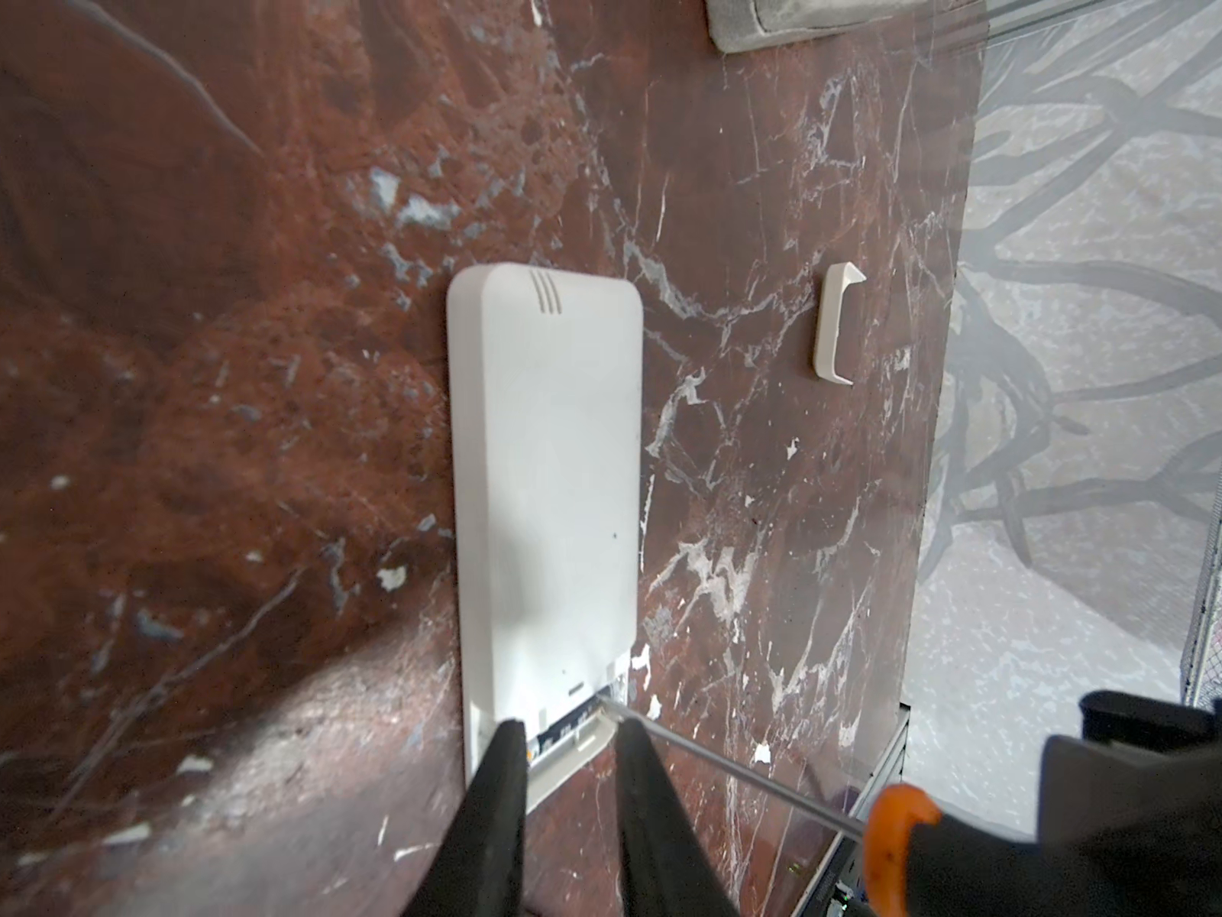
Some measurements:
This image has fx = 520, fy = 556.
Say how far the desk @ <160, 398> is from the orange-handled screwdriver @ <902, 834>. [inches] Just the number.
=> 5.0
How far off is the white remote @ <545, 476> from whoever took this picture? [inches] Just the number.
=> 4.5
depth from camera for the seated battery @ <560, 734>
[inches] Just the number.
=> 5.3
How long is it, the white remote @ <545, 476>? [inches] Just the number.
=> 4.9
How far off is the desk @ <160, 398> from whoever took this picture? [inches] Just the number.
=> 3.1
